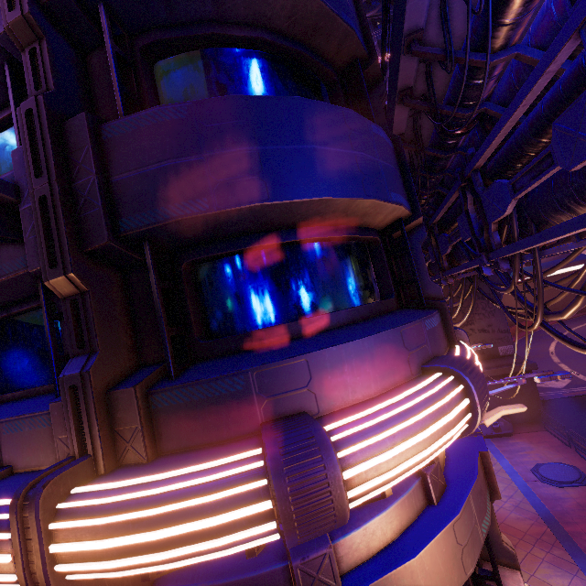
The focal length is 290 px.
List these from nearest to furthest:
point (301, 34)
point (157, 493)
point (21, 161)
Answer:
point (157, 493)
point (21, 161)
point (301, 34)

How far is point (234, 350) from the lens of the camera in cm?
352

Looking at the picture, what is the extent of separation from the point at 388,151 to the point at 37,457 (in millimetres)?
6242

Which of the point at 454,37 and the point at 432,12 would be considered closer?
the point at 432,12

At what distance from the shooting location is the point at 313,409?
3.03 metres

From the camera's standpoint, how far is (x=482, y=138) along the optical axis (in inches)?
310

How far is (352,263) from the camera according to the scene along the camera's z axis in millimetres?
4500

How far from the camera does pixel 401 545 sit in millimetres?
3295

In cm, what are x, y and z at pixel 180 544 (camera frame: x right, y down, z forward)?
(-85, 190, 221)

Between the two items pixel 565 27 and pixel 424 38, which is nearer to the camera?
pixel 565 27

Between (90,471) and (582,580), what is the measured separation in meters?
15.4

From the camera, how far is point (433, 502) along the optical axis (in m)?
3.79

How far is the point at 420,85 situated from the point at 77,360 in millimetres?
8696

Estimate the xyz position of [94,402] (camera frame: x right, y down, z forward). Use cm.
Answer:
(-194, 107, 287)

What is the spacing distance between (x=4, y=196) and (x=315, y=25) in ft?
15.7

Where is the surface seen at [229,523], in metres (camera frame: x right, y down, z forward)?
(-0.48, 1.75, 2.23)

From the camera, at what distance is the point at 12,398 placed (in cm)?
432

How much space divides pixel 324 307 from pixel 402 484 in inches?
96.2

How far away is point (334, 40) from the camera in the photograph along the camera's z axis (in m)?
4.76

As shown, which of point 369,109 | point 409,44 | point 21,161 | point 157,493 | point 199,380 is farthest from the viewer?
point 409,44

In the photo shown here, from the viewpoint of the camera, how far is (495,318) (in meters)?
21.1

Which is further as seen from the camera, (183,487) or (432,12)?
(432,12)

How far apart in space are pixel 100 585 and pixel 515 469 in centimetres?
2005
